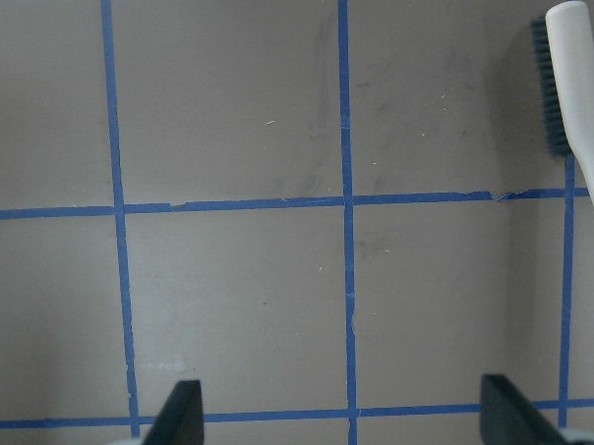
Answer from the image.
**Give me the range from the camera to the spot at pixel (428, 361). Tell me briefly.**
Looks like 50.1 centimeters.

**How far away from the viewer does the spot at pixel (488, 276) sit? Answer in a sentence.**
That's 49.0 centimeters.

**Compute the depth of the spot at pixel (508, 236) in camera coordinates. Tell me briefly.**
Roughly 48.6 centimeters from the viewpoint.

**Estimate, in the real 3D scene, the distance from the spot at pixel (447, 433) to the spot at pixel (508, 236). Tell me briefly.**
23.2 centimeters or so.

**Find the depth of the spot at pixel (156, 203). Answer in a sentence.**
The camera is 48.5 centimeters from the spot at pixel (156, 203).

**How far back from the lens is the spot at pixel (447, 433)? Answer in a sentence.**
It's about 51.0 centimeters away.

